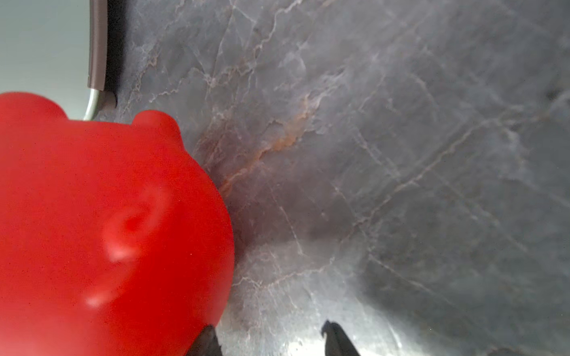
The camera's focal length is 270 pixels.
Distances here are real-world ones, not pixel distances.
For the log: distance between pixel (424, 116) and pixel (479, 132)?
about 15 mm
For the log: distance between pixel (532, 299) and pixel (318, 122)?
about 83 mm
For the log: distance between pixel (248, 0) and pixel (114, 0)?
about 124 mm
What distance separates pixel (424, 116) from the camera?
about 90 mm
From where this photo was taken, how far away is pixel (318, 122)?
about 110 mm
